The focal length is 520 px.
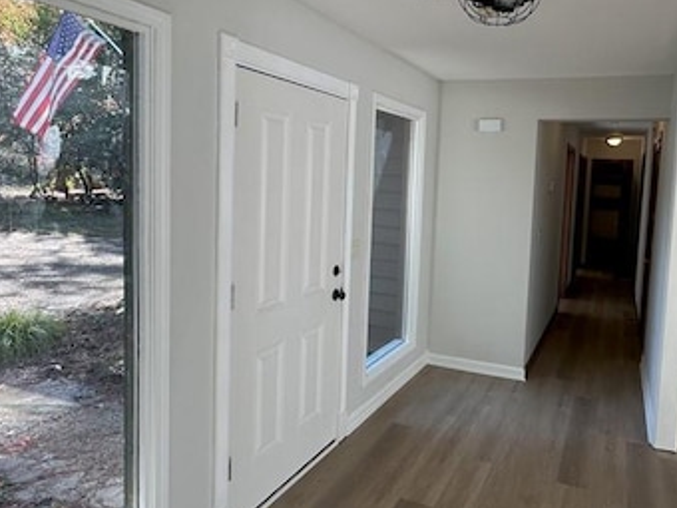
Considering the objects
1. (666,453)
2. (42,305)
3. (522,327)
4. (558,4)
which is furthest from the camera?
(522,327)

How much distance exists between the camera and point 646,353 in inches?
150

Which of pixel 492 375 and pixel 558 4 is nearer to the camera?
pixel 558 4

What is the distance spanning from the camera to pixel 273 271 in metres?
2.57

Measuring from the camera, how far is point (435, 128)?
4.07 meters

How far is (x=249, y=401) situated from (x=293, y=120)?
51.2 inches

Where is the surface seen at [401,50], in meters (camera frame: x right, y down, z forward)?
(0.41, -1.29, 3.20)

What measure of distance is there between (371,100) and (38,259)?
2.00 metres

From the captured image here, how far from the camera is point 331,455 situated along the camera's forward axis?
3082 millimetres

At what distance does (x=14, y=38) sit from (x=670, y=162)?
11.2ft

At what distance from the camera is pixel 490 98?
12.7ft

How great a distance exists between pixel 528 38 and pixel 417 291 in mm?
2103

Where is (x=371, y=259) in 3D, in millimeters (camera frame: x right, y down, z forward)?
(254, 28, 3542)

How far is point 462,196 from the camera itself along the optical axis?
412 cm

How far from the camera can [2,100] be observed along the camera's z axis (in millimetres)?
1577

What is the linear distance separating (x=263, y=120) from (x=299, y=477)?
5.93 ft

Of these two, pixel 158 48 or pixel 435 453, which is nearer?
pixel 158 48

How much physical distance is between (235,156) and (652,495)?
2591 millimetres

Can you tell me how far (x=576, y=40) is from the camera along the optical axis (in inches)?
104

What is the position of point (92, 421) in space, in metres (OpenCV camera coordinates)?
(-0.77, 0.54, 1.95)

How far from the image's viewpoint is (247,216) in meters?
2.36

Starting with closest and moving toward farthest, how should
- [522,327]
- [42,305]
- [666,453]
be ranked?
[42,305]
[666,453]
[522,327]

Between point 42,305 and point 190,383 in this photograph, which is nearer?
point 42,305
